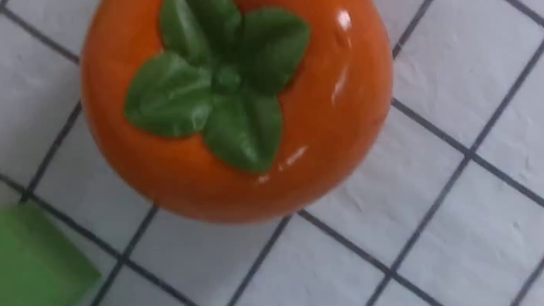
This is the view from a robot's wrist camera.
What's the distance to the spot at pixel (x=500, y=258) from the camera position, in cm? Answer: 23.8 cm.
Between the spot at pixel (x=149, y=155) and the spot at pixel (x=514, y=227), which is further from where the shot was taken? Answer: The spot at pixel (x=514, y=227).
Depth estimate for the spot at pixel (x=155, y=115), please. (in cm) Answer: 18.8 cm.
distance from camera to the spot at pixel (x=228, y=125), in cm? Answer: 18.7 cm.
